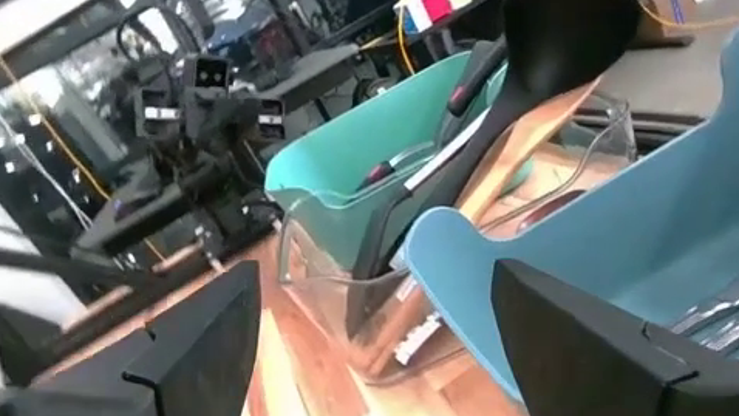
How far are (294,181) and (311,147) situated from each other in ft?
0.167

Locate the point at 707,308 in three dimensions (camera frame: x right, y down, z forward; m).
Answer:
(0.183, 0.054, 0.284)

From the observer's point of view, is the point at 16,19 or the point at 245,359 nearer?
the point at 245,359

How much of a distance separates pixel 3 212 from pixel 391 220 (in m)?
3.640

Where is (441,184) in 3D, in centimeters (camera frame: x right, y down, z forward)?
(5.6, -1.9, 39.9)

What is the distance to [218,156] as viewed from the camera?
2.314ft

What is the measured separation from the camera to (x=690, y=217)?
1.071 ft

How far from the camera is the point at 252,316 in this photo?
95 millimetres

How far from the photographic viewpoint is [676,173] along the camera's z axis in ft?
1.049

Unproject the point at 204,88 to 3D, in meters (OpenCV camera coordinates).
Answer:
(-0.186, -0.134, 0.549)

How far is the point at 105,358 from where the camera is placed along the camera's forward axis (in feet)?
0.206

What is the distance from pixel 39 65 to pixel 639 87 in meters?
3.525

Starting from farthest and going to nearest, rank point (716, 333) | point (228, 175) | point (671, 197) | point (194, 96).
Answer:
point (228, 175)
point (194, 96)
point (671, 197)
point (716, 333)

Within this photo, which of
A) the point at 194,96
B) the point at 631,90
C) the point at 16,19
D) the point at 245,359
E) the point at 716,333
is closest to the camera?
the point at 245,359

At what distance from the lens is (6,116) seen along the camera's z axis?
3.080 metres

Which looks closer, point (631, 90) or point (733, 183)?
point (733, 183)

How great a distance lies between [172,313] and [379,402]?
0.288 metres

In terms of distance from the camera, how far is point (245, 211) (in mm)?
747

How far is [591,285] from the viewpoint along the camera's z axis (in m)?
0.322

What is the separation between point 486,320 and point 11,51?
375.4 centimetres

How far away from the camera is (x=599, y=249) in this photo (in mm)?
319

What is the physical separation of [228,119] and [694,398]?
542mm

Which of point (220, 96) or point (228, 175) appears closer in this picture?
point (220, 96)
